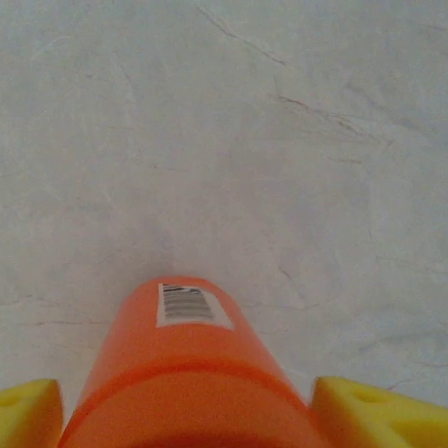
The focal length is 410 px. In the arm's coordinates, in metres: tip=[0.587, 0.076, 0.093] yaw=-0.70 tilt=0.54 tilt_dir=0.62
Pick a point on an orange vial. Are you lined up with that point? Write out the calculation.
Orange vial: pixel (183, 380)
Going straight down, the gripper lands at: (184, 400)
Error right in the image ≈ -0.003 m
Error up in the image ≈ 0.009 m
Image right, in the arm's axes = (cos(yaw), sin(yaw)) = (cos(-0.70), sin(-0.70)) = (0.765, -0.644)
Image up, in the arm's axes = (-sin(yaw), cos(yaw)) = (0.644, 0.765)
Move = error right · image right + error up · image up = -0.003 · (0.765, -0.644) + 0.009 · (0.644, 0.765) = (0.004, 0.009) m
New position = tip + move = (0.587, 0.076) + (0.004, 0.009) = (0.591, 0.085) m
Distance to move = √(0.004² + 0.009²) = 0.010 m
Lined up (within 0.02 m)? 0.010 < 0.02, so yes
